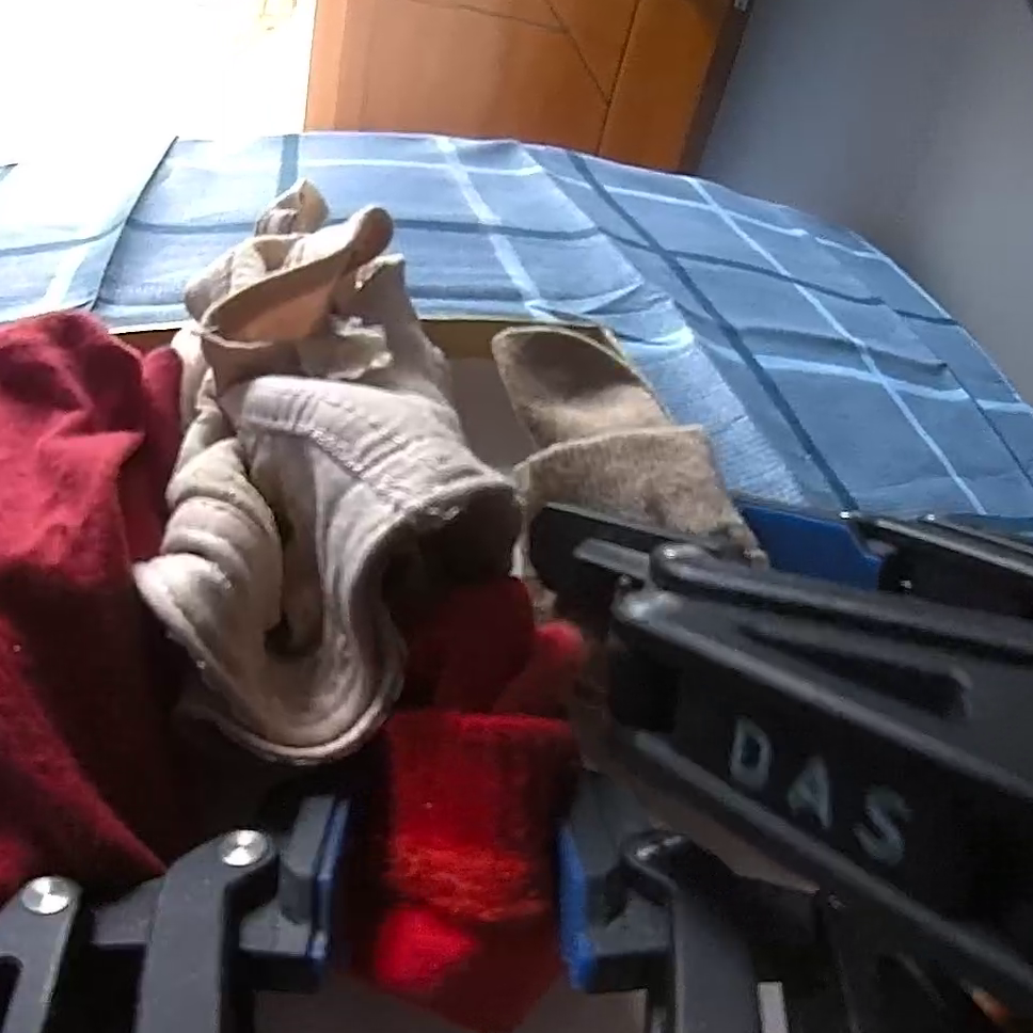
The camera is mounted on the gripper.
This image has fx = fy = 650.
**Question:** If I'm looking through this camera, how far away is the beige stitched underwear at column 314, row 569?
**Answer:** About 0.093 m.

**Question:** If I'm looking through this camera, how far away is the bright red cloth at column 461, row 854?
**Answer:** About 0.082 m.

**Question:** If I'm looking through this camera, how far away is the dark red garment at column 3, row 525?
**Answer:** About 0.080 m.

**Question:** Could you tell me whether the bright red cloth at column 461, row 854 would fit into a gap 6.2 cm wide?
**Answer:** Yes.

